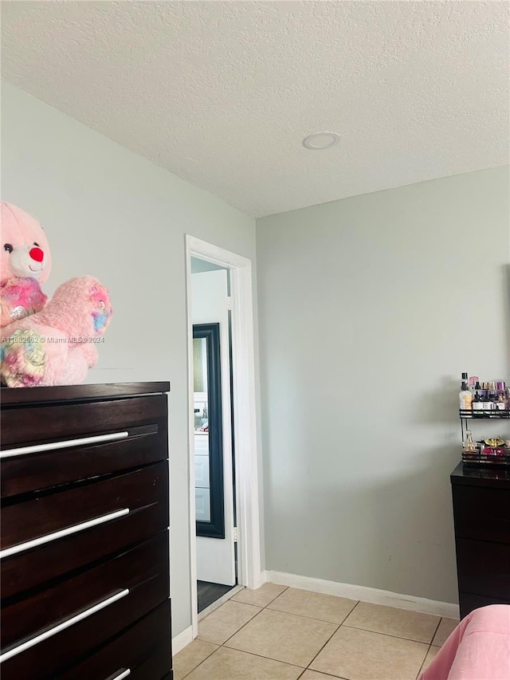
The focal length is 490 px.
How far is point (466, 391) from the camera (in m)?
2.674
